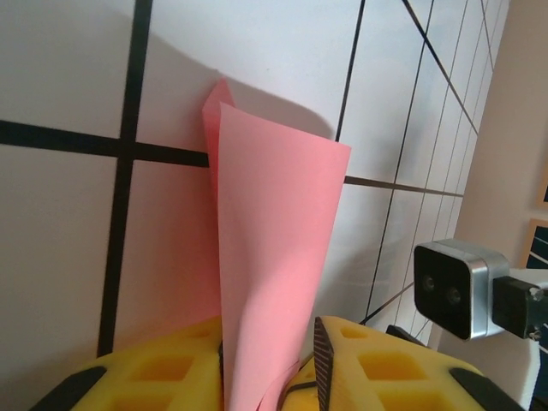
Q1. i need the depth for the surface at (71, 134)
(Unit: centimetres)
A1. That's 6.4cm.

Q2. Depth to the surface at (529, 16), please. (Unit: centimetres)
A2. 55.9cm or so.

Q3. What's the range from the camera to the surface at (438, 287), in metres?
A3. 0.177m.

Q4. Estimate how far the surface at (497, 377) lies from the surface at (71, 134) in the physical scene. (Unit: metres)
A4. About 0.207m apart.

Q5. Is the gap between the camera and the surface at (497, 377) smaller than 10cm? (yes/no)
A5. No

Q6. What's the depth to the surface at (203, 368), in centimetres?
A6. Approximately 6.4cm.

